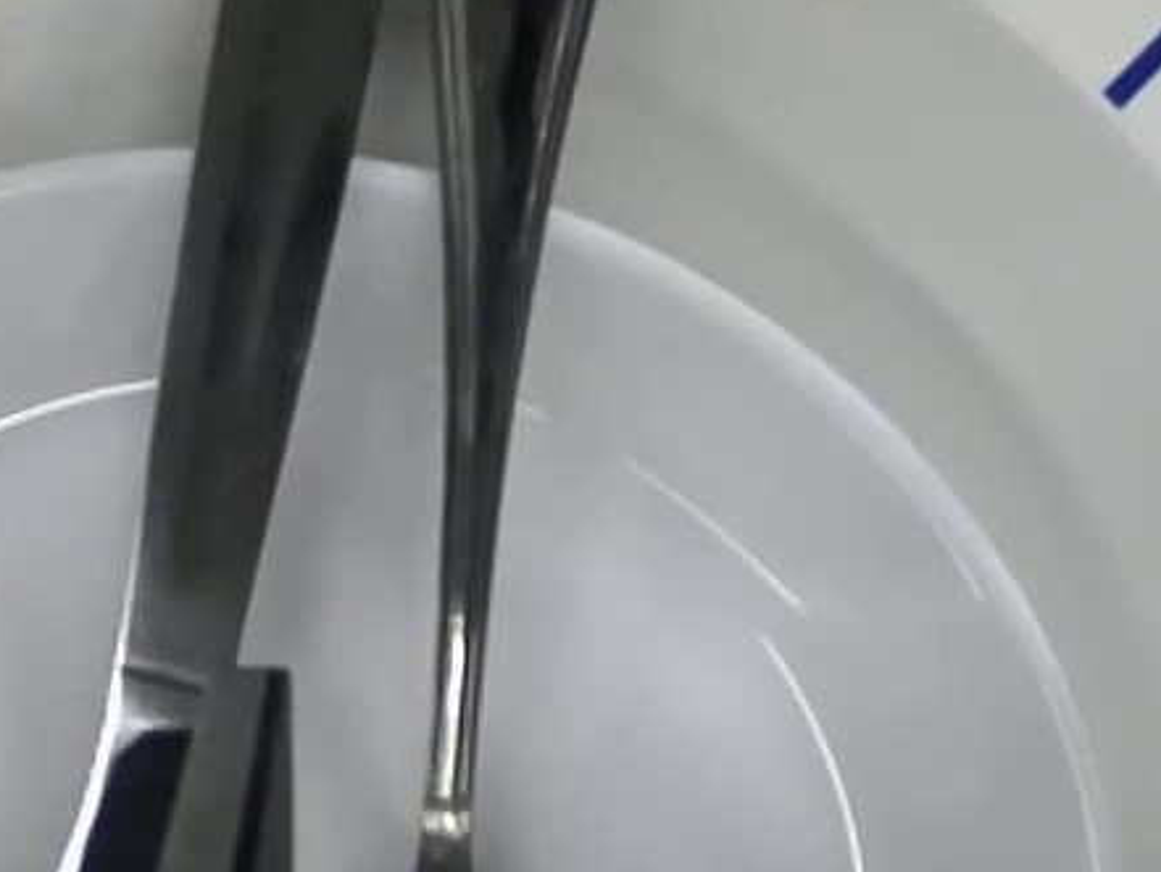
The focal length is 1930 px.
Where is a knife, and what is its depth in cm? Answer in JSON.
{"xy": [325, 6], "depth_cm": 17.9}
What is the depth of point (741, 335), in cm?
19.7
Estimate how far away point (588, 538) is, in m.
0.216
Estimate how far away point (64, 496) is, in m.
0.222
